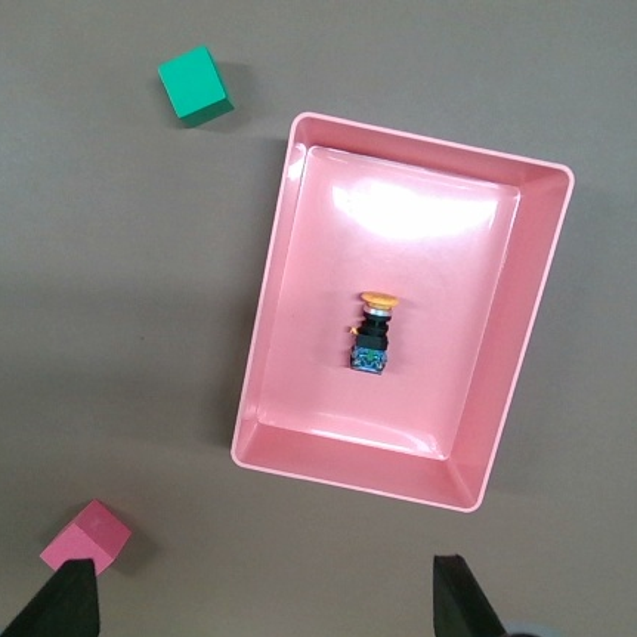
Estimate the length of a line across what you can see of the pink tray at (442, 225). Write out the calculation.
True size ≈ 32.4 cm
Edge pixels: (362, 490), (435, 141)
Size in the image = sqrt((435 - 362)^2 + (490 - 141)^2) = 357 px
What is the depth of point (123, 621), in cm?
70.1
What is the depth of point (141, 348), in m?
0.62
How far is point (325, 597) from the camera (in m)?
0.68
